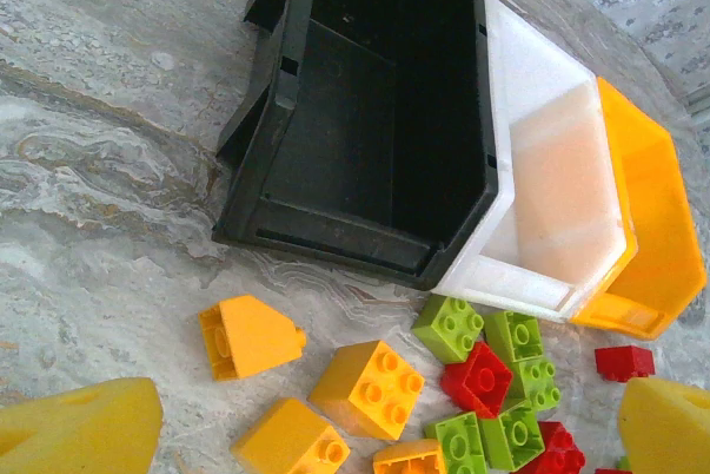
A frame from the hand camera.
Input: distance left right from fingers to the black bin at (357, 142) in centimeters?
Output: 2.0 centimetres to the left or so.
Input: Verify: TCP axis passes within 5 centimetres of the green brick at (449, 327).
Output: No.
Input: How far into the scene is the orange bin at (657, 276), counting from the camera in centimeters?
Output: Somewhere near 38.4 centimetres.
Input: how far in front of the tool tip is the black bin at (357, 142), along the approach
[centimeters]
Output: I'd say 21.6 centimetres.
Input: gripper pushed 40 centimetres where it points... still short of the green brick at (449, 327)?
Output: No.
